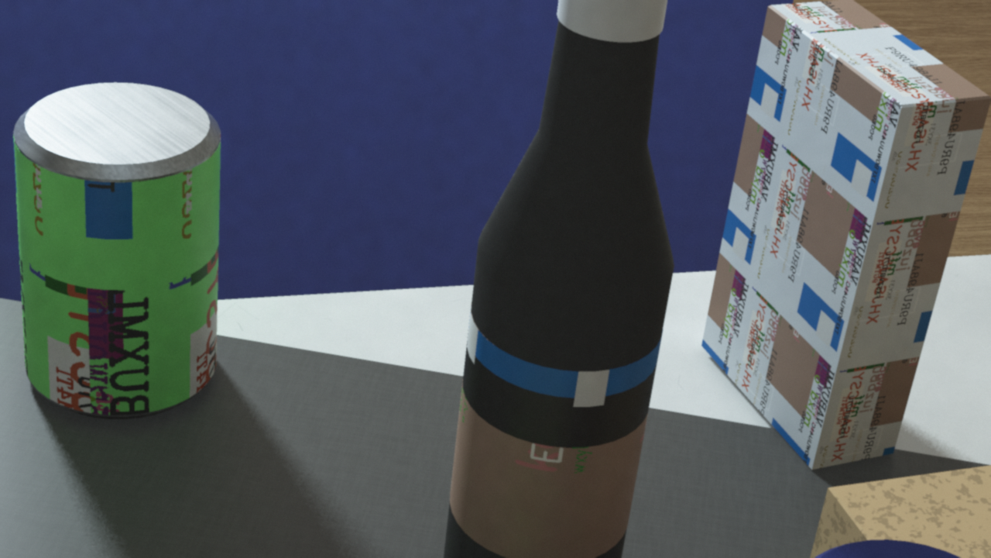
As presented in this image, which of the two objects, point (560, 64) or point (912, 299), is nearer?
point (560, 64)

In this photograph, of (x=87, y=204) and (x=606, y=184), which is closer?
(x=606, y=184)

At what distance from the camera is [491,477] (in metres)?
0.533

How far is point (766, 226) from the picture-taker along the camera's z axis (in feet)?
2.215

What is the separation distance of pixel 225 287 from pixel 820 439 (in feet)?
1.751

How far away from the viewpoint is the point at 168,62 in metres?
1.006

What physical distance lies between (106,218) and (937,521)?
0.989 ft

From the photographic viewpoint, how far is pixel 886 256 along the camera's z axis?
0.621 meters

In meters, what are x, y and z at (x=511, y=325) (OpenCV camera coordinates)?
(0.005, 0.014, 0.504)

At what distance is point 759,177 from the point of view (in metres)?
0.676

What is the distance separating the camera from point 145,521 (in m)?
0.602

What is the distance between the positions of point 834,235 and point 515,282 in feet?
0.596

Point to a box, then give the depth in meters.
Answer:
[839,226], 0.629 meters

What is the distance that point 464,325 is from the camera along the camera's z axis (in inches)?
29.00

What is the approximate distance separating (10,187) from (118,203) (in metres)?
0.452

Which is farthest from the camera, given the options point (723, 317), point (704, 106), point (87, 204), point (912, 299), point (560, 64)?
point (704, 106)

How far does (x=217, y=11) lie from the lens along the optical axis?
3.271 ft

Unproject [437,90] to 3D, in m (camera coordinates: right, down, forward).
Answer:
(-0.036, -0.118, 1.063)
